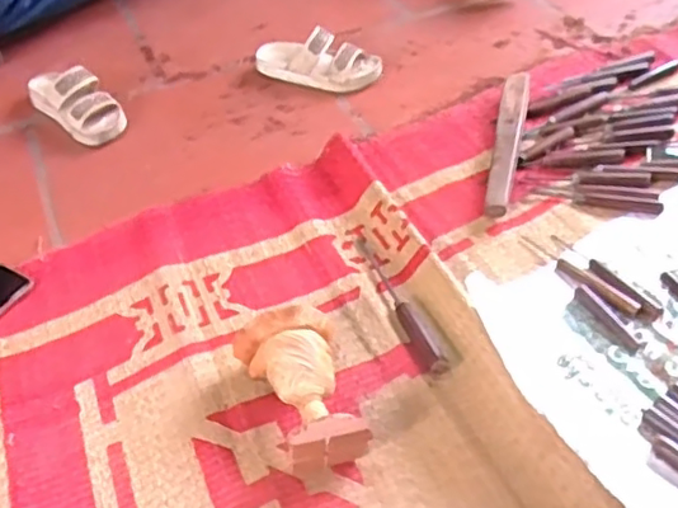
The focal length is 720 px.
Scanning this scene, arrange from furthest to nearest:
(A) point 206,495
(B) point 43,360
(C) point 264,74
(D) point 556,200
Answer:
(C) point 264,74
(D) point 556,200
(B) point 43,360
(A) point 206,495

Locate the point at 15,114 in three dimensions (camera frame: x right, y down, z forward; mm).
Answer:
(-566, -244, 1270)

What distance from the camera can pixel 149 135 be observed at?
117.1 cm

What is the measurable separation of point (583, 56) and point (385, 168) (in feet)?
1.441

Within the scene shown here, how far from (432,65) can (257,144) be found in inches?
13.68

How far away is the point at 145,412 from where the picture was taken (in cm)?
82.3

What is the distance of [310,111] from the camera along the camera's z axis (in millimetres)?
1198

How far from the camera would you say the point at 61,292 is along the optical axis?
947 millimetres

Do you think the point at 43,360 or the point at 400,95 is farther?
the point at 400,95

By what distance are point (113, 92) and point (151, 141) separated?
0.502 feet

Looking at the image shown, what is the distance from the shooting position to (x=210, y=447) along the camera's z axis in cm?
78.9

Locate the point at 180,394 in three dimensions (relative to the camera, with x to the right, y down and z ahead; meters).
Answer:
(-0.183, 0.163, 0.840)

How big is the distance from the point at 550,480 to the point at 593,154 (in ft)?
1.740

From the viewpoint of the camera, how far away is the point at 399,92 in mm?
1216

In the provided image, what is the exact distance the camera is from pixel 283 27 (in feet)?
4.640

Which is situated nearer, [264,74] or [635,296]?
[635,296]

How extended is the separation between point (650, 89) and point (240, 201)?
676mm

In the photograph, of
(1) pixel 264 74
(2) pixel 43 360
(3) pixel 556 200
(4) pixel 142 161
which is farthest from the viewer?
(1) pixel 264 74

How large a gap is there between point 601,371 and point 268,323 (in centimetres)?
38.1

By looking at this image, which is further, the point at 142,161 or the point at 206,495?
the point at 142,161

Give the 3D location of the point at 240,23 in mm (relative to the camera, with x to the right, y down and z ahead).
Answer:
(-192, -451, 1417)

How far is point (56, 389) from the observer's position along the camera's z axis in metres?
0.847

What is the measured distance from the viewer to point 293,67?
123.0 cm
